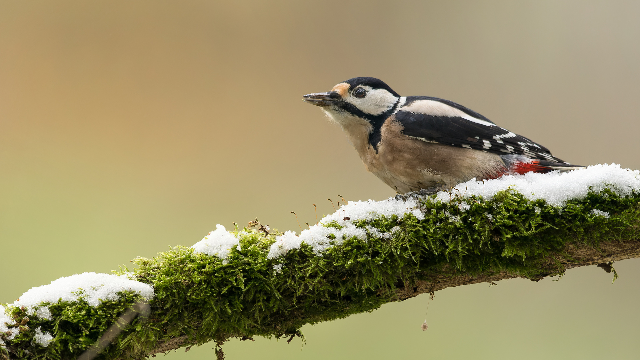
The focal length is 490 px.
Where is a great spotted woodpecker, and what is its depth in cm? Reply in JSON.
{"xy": [426, 139], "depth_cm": 37.4}
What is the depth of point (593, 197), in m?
0.27
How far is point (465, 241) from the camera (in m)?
0.28
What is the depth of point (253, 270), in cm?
28.0
